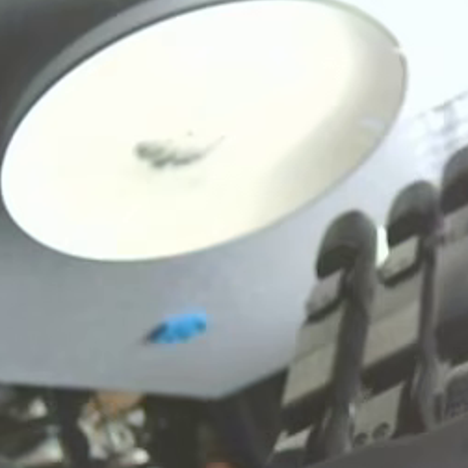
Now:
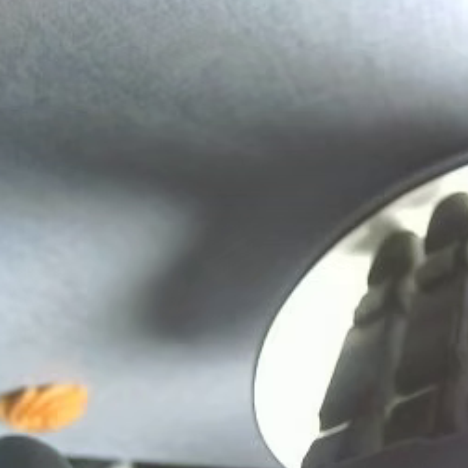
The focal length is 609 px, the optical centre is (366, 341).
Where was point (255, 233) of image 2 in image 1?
[17, 61]
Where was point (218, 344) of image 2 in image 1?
hidden
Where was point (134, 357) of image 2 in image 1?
out of view
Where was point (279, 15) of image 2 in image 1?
out of view
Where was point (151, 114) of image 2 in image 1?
out of view
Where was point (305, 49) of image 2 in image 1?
out of view
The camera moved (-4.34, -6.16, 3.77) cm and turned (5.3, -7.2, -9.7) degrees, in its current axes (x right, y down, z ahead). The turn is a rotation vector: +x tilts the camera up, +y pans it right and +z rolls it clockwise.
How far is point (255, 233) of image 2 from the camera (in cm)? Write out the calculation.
In image 1: (17, 61)
Lens distortion: small
Corrected for the turn = (17, 61) rotated by (-5.3, 7.2, 9.7) degrees = (165, 97)
Disparity in y = 97 - 233 = -136 px
Pixels from centre = 97 - 341 = -244 px
Depth = (focal length · move down - pixels from centre · move ahead) / disparity = (609 · (-6.16) - (-244) · 3.77) / (-136) = (-3751.44 - (-919.88)) / (-136) = -2831.56 / (-136) = 20.8 cm
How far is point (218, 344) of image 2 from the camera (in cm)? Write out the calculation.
In image 1: hidden, so can't triangulate
Depth ≈ 30.4 cm
